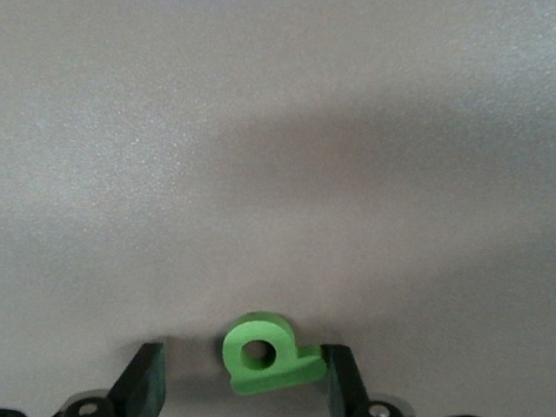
distance from the spot at <165, 387> to the green letter near <270, 354> is roughly 4.0 cm
As far as I can tell, the green letter near <270, 354> is 15.4 cm from the camera.
The real-world distance between the spot at <508, 284> and the spot at <551, 370> is approximately 3.4 cm.
The z-distance from the camera to the spot at <29, 53> is 14.4 cm.
Straight-line distance, the spot at <120, 39> to the spot at <193, 290>: 8.4 cm.
The depth of the spot at <193, 290> is 15.2 cm.
The actual distance between the spot at <437, 76> and the spot at <29, 53> is close to 12.9 cm.
The distance between the camera and the spot at <120, 39> comes out to 14.2 cm.
